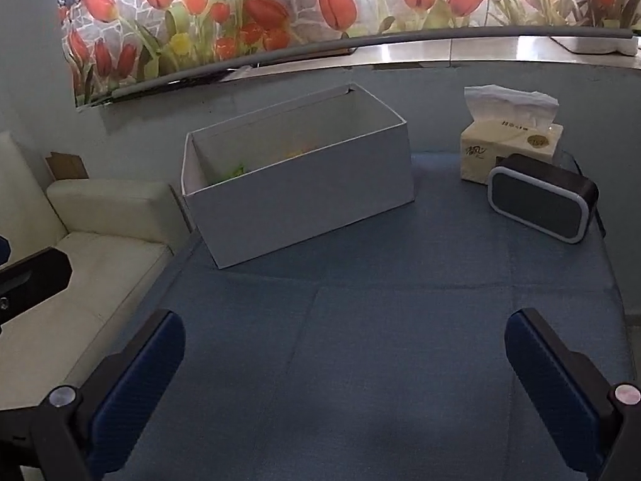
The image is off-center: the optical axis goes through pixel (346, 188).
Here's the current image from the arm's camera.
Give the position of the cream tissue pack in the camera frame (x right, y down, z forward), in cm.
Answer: [22.9, -11.0, 48.7]
